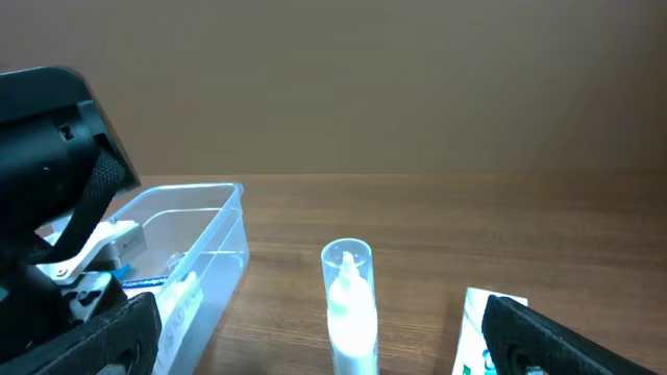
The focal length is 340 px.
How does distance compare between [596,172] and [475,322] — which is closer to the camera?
[475,322]

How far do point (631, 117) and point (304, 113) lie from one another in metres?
0.495

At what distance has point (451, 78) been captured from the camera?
1.685ft

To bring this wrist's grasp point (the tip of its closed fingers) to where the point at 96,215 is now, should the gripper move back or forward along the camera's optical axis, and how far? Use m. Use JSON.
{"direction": "forward", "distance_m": 0.069}

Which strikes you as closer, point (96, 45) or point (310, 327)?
point (310, 327)

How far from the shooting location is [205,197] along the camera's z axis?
411 mm

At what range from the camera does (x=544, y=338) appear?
0.071 m

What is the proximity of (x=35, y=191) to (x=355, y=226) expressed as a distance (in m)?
0.365

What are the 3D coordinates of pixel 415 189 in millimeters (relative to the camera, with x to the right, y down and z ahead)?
(137, 4, 545)

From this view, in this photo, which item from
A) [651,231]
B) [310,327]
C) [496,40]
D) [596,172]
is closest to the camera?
[310,327]

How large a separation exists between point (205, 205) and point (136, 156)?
0.426 m

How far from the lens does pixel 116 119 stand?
69.5 centimetres

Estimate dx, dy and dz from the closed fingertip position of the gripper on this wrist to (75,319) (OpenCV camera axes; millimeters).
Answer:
(-140, 38, 89)

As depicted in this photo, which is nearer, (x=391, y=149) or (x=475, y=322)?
(x=475, y=322)

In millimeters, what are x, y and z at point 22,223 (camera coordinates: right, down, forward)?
(-136, 16, 148)

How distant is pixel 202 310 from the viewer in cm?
31.1

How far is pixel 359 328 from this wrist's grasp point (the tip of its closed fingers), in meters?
0.111

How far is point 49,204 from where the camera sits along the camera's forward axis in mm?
149

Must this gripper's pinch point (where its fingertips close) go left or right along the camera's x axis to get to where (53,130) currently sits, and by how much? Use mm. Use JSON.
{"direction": "left", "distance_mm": 118}

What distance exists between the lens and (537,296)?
32.2 centimetres

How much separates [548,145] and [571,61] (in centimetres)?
12.6

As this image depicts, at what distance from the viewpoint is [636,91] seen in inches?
18.53

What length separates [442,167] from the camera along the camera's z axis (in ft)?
1.924

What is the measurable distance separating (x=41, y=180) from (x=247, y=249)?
287 mm

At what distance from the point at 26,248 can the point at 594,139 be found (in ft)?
2.172

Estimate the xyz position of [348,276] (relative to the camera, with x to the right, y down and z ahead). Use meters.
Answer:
(0.010, 0.051, 0.190)

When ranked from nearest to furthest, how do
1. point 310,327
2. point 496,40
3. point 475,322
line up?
point 475,322
point 310,327
point 496,40
